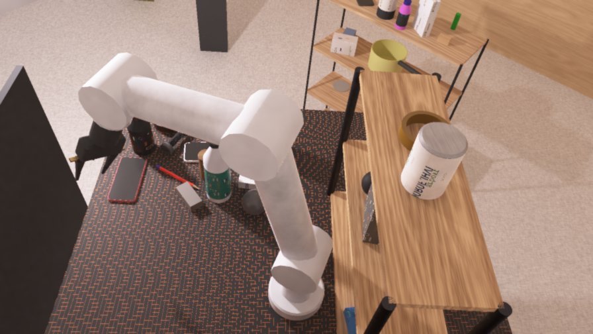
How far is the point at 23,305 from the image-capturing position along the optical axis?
4.626 ft

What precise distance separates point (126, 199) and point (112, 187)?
59 millimetres

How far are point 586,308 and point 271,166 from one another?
82.90 inches

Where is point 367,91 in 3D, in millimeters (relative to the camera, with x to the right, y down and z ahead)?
(140, -148, 899)

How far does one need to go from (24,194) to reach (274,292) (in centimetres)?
88.1

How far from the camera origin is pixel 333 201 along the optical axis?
1.237m

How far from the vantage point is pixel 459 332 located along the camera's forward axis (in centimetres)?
104.4

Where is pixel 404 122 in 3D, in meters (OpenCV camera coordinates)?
(0.194, -0.079, 0.815)

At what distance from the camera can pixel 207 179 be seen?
45.35 inches

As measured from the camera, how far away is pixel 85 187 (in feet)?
7.566

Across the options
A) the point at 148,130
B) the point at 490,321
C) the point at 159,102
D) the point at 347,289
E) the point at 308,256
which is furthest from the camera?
the point at 148,130

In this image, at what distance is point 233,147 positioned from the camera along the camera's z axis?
2.201ft

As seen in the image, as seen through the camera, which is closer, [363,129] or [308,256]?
[308,256]

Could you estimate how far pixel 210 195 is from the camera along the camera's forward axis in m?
1.201

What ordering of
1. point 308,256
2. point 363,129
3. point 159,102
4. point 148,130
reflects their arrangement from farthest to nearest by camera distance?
point 363,129, point 148,130, point 308,256, point 159,102

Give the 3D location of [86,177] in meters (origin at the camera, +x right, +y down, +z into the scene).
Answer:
(-1.082, 0.056, 2.343)

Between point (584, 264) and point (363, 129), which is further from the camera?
point (584, 264)

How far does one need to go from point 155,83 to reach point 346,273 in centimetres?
62.8

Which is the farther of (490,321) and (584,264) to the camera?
(584,264)

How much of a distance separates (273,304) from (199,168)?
0.429 metres

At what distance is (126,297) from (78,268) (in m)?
0.144

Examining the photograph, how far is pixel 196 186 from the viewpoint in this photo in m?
1.244

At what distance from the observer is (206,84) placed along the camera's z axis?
9.470 ft
